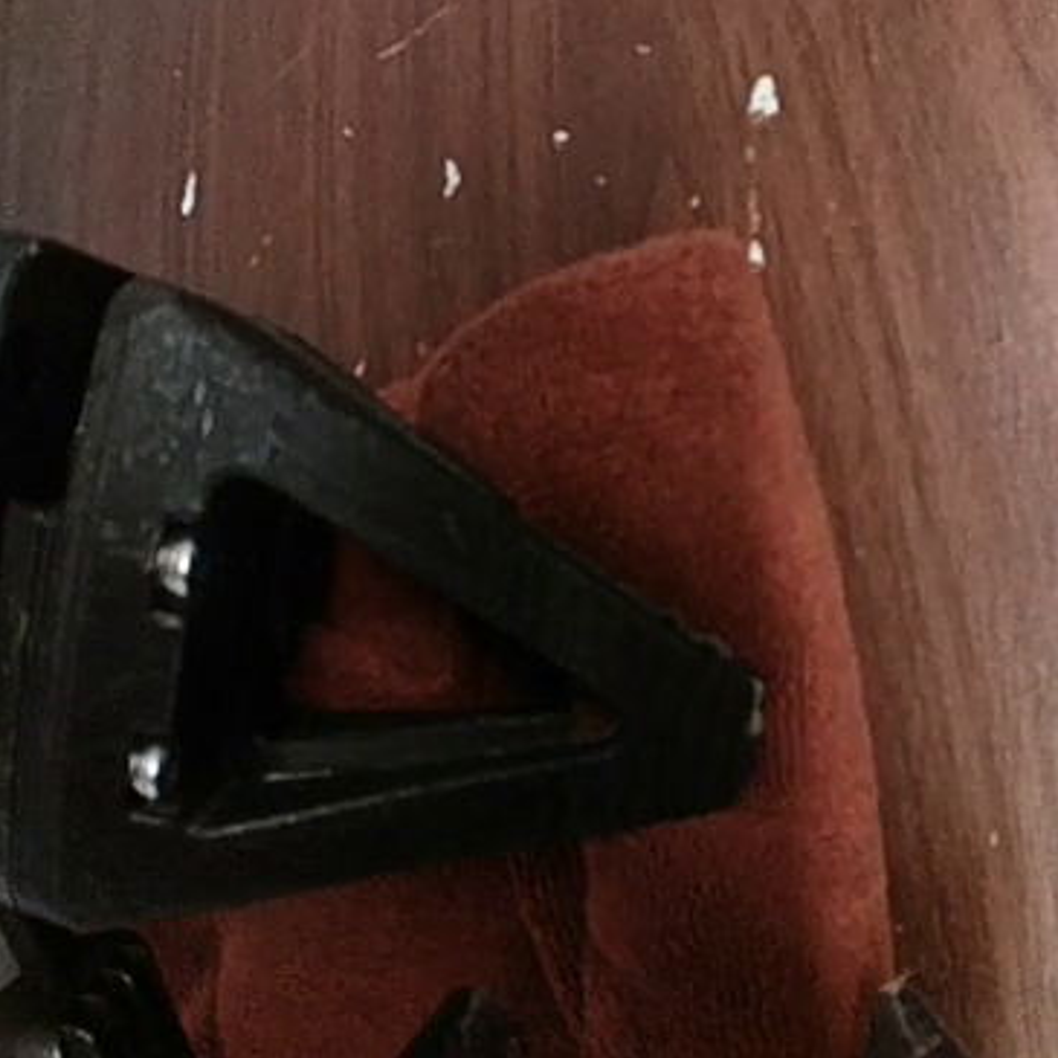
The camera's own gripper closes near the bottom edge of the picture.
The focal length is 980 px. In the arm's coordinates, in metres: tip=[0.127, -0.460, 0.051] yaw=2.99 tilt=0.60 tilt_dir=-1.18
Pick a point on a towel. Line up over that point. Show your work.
Towel: at (688, 969)
Spot straight below the gripper: (756, 951)
Gap right in the image ≈ -0.010 m
Gap up in the image ≈ -0.003 m
Image right, in the arm's axes = (cos(yaw), sin(yaw)) = (cos(2.99), sin(2.99)) = (-0.989, 0.151)
Image up, in the arm's axes = (-sin(yaw), cos(yaw)) = (-0.151, -0.989)
Move = gap right × image right + gap up × image up = -0.010 × (-0.989, 0.151) + (-0.003) × (-0.151, -0.989) = (0.010, 0.001) m
New position = tip + move = (0.127, -0.460) + (0.010, 0.001) = (0.137, -0.459) m
Length of the move = √(0.010² + 0.001²) = 0.010 m
Lined up to begin with (within 0.02 m)? 0.010 < 0.02, so yes
